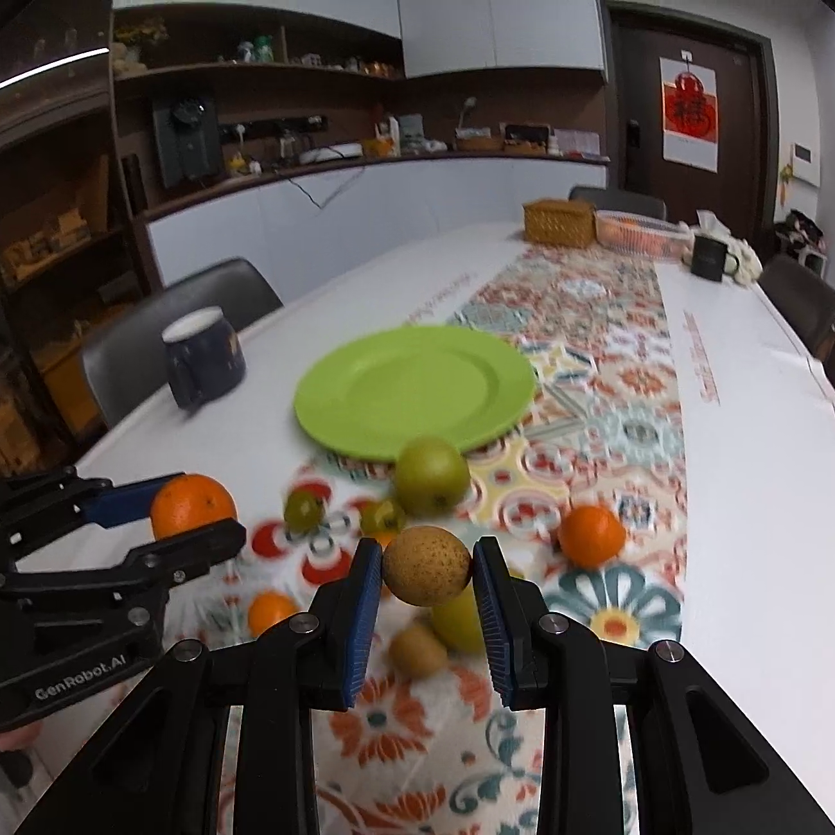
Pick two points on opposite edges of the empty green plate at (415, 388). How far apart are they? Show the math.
Physical span ~ 21.5 cm
Edges: (292, 408), (535, 374)
Apparent span = sqrt((535 - 292)**2 + (408 - 374)**2) = 245 px
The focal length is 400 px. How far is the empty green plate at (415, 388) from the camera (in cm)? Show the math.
Distance from the camera = focal length * physical span / apparent span = 400 * 21.5 / 245 = 35.1 cm
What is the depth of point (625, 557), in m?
0.217
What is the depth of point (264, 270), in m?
1.066
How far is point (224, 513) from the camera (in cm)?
14.6
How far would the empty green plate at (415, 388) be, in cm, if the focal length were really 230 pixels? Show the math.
Distance from the camera = focal length * physical span / apparent span = 230 * 21.5 / 245 = 20.2 cm
